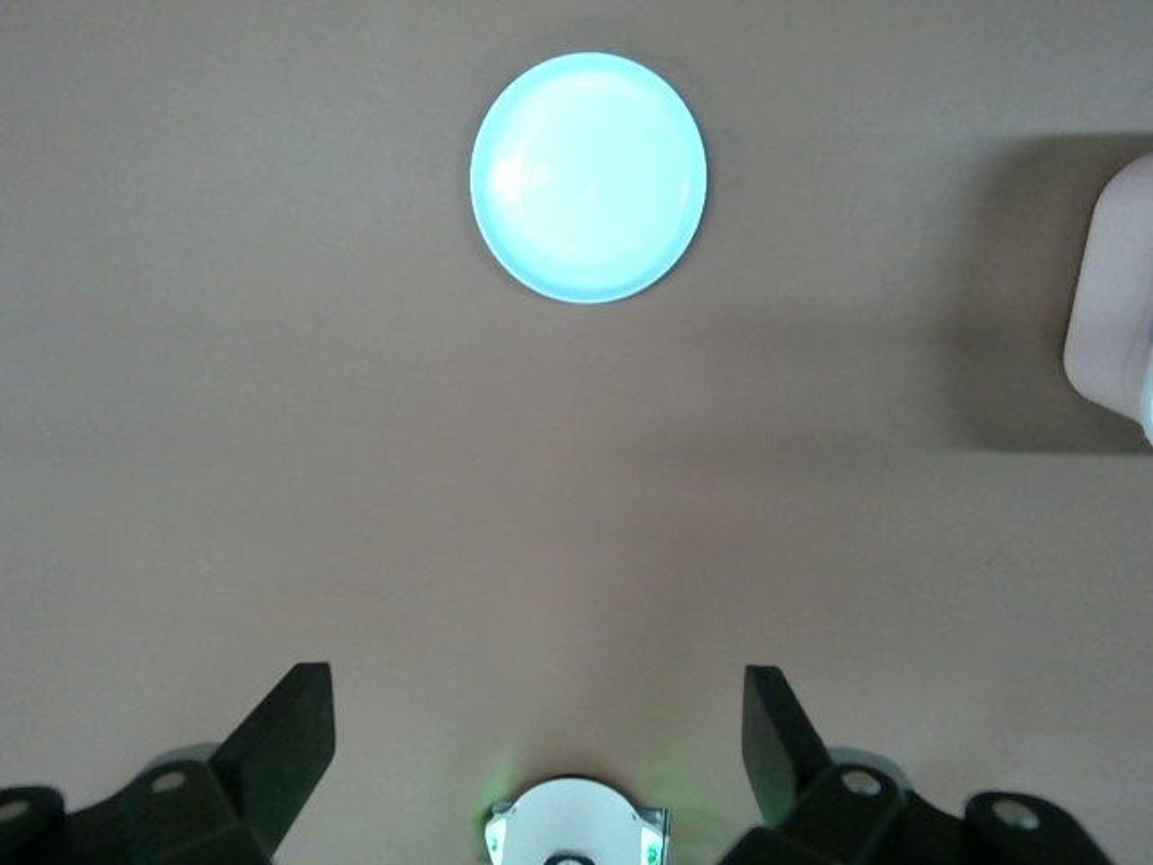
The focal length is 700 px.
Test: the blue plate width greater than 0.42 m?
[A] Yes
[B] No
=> [B] No
